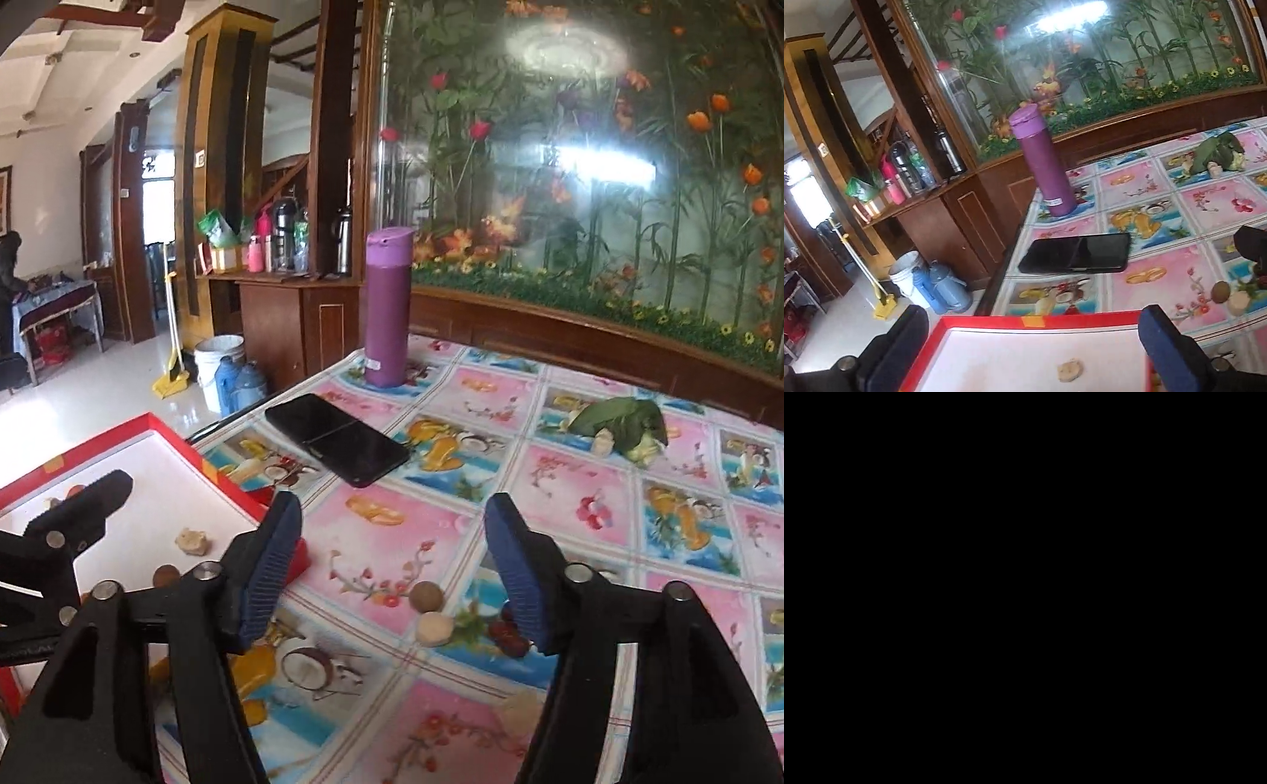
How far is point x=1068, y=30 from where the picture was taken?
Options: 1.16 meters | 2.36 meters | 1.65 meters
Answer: 1.16 meters
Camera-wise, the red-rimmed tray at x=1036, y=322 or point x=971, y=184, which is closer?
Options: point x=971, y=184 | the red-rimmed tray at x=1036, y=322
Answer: the red-rimmed tray at x=1036, y=322
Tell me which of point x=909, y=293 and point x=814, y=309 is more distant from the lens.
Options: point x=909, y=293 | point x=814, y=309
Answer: point x=814, y=309
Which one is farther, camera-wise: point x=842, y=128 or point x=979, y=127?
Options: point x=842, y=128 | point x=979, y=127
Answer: point x=842, y=128
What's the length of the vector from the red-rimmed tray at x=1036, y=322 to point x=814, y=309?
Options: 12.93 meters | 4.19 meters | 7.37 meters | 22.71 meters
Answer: 4.19 meters
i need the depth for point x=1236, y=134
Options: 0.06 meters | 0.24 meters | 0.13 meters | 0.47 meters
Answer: 0.47 meters
